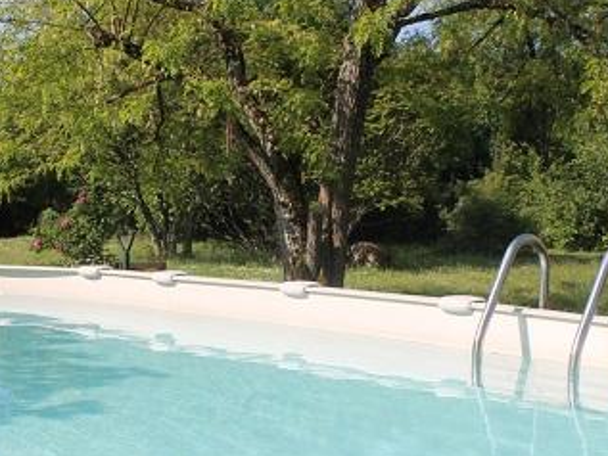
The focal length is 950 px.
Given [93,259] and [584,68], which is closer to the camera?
[584,68]

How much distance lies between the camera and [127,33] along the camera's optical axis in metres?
9.40

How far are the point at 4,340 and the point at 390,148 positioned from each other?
831 cm

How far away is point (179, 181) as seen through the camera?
1218cm

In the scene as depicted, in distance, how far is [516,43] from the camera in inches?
429

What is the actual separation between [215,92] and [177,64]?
0.44 m

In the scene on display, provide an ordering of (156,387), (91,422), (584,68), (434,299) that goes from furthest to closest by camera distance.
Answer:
(584,68) > (434,299) > (156,387) > (91,422)

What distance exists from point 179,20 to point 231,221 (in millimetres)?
8209

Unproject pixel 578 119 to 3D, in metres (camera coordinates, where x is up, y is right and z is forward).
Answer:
(1.17, 2.95, 10.87)

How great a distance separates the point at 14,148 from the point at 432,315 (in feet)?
17.3

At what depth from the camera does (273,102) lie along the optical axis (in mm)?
10036

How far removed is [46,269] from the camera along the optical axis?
11.0 m

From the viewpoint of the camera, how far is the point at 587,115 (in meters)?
10.5

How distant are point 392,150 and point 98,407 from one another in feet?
33.0

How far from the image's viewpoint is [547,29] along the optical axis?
9.79m

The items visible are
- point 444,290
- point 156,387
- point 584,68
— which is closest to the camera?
point 156,387

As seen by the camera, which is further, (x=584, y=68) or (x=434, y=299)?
(x=584, y=68)

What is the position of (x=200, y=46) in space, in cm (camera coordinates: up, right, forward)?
(190, -109, 998)

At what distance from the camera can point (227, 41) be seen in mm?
9667

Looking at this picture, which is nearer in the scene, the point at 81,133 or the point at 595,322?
the point at 595,322

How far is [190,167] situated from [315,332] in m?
3.82

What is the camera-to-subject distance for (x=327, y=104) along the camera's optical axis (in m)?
9.92

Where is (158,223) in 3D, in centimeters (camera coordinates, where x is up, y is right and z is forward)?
(8, -244, 1585)
